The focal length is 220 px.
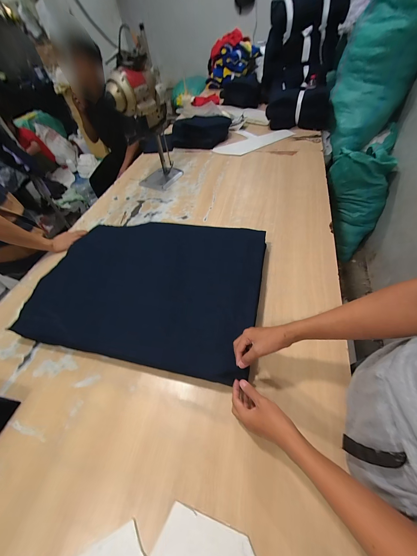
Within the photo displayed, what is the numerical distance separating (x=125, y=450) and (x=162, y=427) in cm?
9.4

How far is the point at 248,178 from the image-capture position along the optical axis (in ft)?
3.93

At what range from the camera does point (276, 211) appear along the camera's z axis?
1.02 m

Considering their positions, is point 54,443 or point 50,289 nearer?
point 54,443

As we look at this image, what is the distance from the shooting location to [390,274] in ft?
4.50

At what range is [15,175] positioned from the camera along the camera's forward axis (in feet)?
5.24

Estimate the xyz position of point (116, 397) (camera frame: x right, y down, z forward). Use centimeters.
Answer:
(-24.5, 31.7, 58.5)

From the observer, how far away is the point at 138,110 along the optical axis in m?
0.97

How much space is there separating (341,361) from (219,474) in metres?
0.40

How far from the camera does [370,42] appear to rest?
1255mm

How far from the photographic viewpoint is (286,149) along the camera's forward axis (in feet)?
4.41

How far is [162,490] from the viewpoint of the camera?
0.47 meters

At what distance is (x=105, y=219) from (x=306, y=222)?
38.04 inches

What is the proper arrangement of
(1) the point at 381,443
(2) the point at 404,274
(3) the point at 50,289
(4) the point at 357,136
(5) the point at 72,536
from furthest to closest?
(4) the point at 357,136
(2) the point at 404,274
(3) the point at 50,289
(5) the point at 72,536
(1) the point at 381,443

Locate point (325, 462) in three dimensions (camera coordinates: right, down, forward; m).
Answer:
(0.186, 0.294, 0.350)

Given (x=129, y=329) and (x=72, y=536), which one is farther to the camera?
(x=129, y=329)

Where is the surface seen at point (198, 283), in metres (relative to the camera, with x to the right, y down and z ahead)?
(-0.033, 0.019, 0.768)

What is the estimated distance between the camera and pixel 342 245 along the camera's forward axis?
169.6 centimetres

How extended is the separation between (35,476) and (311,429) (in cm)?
63.2

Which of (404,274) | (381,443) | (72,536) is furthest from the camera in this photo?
(404,274)

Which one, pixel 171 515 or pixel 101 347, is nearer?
pixel 171 515

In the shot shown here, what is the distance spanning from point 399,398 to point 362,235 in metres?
1.66

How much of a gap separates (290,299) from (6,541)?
2.803 feet
